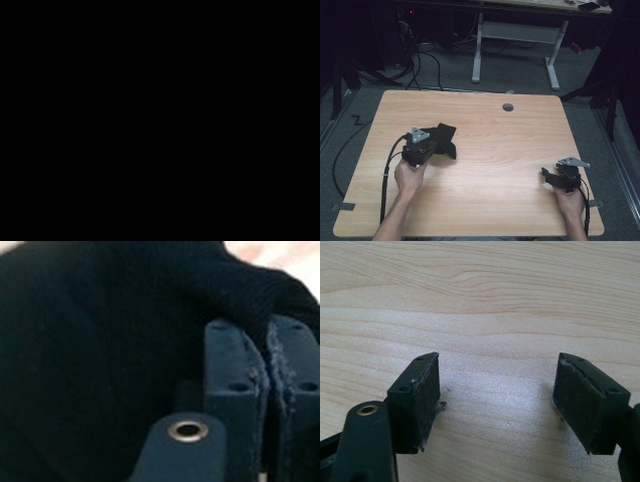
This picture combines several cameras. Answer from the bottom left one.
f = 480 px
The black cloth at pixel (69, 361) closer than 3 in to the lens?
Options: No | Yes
No
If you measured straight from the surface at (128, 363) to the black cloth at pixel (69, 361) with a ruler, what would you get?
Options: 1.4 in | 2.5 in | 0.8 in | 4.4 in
0.8 in
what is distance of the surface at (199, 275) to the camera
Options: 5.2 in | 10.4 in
5.2 in
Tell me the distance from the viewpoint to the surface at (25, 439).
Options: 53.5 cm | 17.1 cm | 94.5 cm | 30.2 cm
17.1 cm
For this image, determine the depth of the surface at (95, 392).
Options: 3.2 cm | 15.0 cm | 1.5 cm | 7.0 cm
15.0 cm
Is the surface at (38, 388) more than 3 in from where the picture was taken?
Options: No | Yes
Yes
